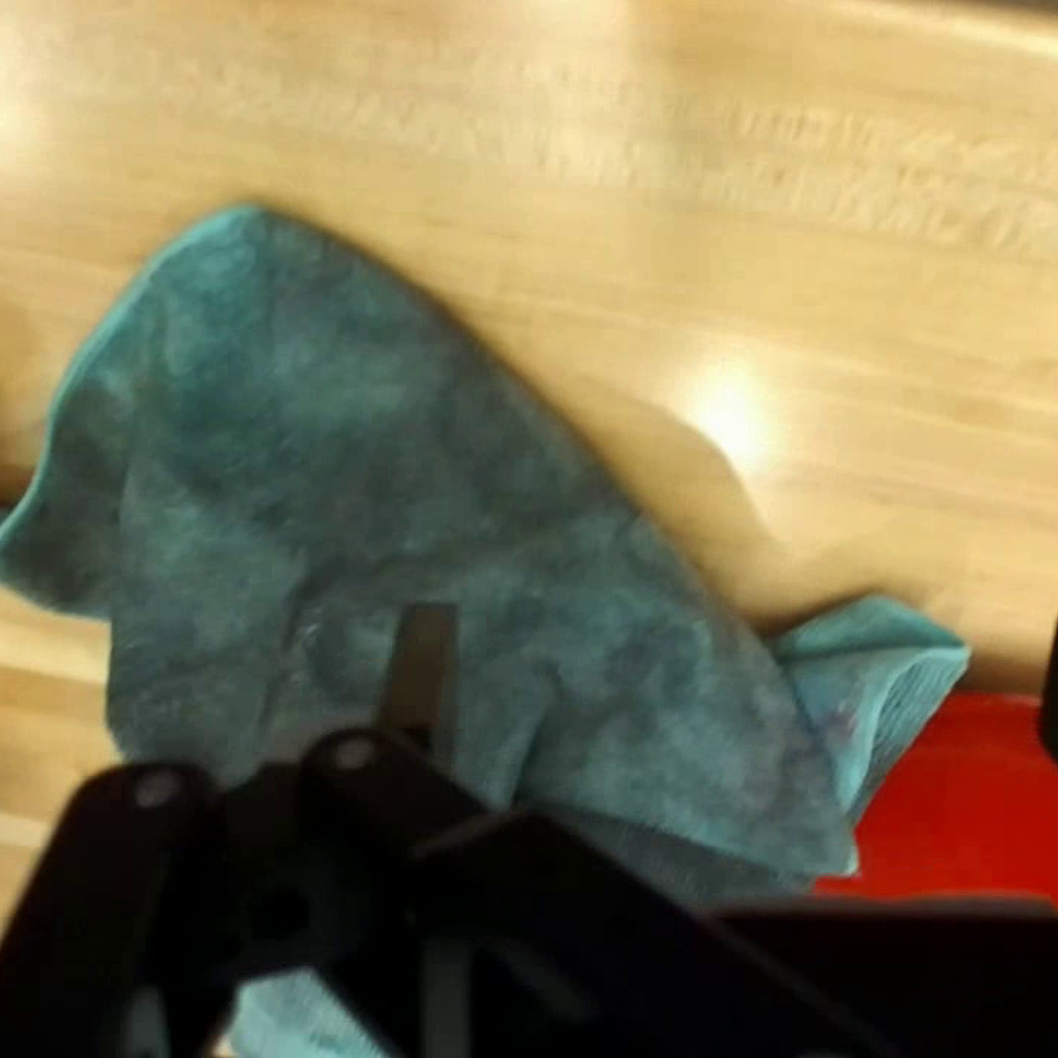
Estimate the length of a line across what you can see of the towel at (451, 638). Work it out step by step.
Real size ≈ 27.6 cm
Edge pixels: (61, 386), (818, 875)
Size in pixels = √((818 - 61)² + (875 - 386)²) = 901 px
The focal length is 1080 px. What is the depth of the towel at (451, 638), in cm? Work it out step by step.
Distance = focal length · real size / size in pixels = 1080 · 27.6 / 901 = 33.1 cm
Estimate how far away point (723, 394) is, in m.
0.315
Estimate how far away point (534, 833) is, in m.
0.095
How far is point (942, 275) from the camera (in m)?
0.284
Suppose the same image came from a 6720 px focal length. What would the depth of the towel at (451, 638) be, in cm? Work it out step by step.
Distance = focal length · real size / size in pixels = 6720 · 27.6 / 901 = 205.9 cm
